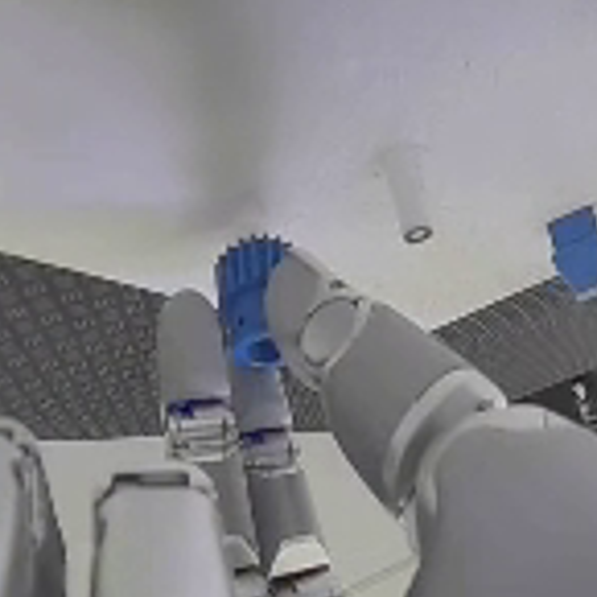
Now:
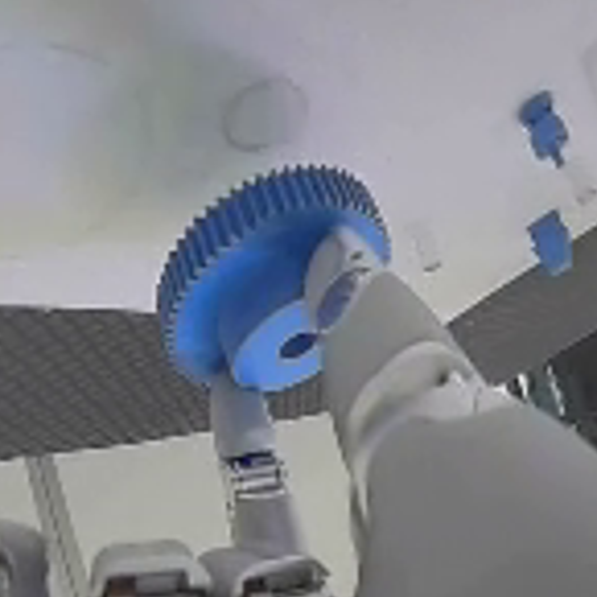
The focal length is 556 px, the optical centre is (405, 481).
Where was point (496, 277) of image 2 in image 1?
[496, 287]
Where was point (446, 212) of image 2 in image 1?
[466, 146]
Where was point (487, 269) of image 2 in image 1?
[485, 271]
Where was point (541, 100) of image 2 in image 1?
out of view
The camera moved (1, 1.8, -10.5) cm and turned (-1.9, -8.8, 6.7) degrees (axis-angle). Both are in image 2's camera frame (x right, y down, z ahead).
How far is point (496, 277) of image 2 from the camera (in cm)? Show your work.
Same point in image 1: (496, 287)
Lens distortion: too large to triangulate
Depth ~ 34.5 cm
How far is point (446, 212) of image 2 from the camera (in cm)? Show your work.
Same point in image 1: (466, 146)
Lens distortion: too large to triangulate
Depth ~ 23.5 cm
